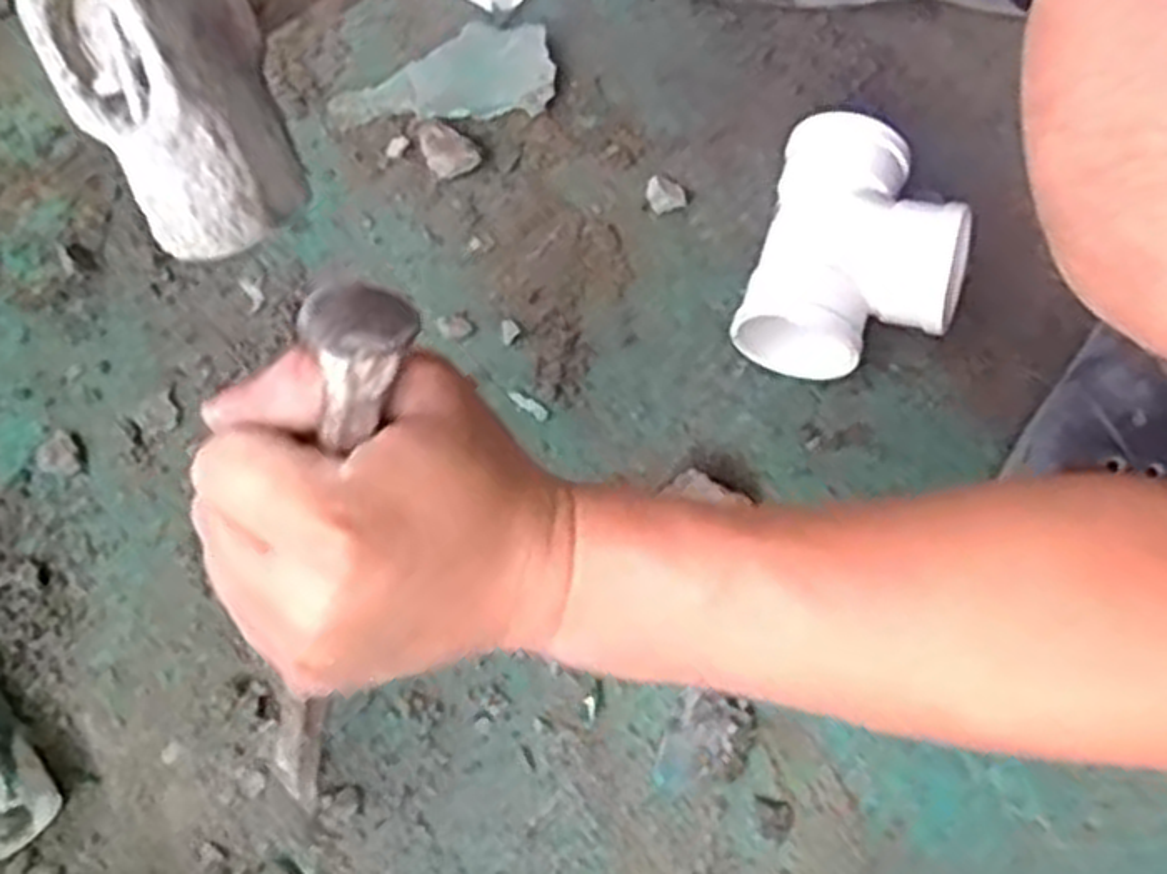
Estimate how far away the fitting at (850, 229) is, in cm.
53.6
